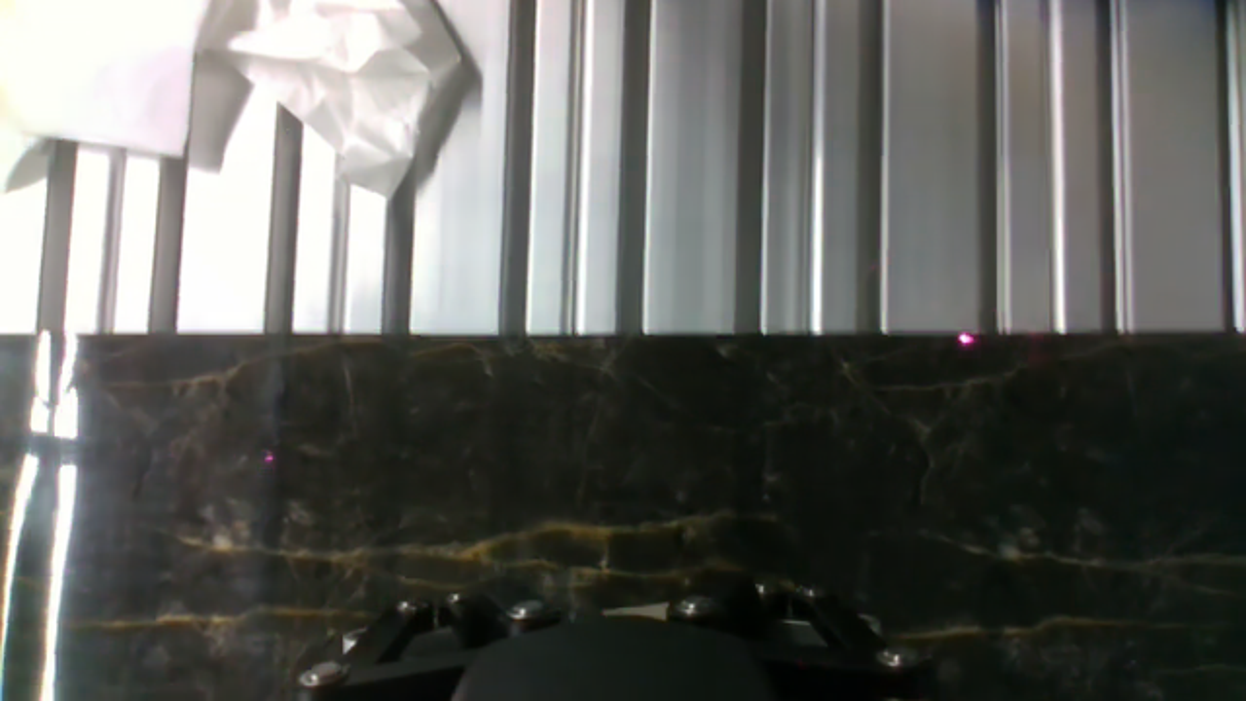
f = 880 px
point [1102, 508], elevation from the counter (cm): 0.0
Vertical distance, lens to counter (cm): 29.7
